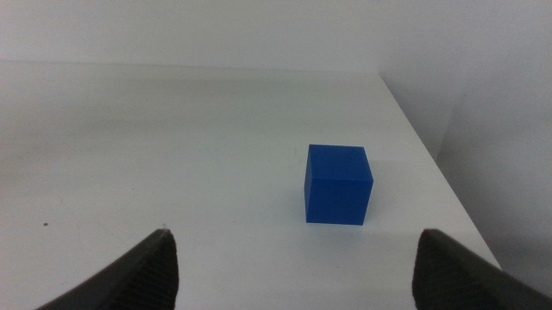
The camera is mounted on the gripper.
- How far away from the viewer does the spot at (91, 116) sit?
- About 464 millimeters.
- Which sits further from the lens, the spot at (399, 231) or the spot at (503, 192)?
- The spot at (503, 192).
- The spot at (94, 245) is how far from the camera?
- About 301 millimeters.
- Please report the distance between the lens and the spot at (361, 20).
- About 581 millimeters.
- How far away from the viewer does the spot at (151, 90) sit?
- About 532 millimeters.
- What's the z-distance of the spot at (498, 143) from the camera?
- About 553 millimeters.
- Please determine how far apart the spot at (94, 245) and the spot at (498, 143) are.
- About 530 millimeters.
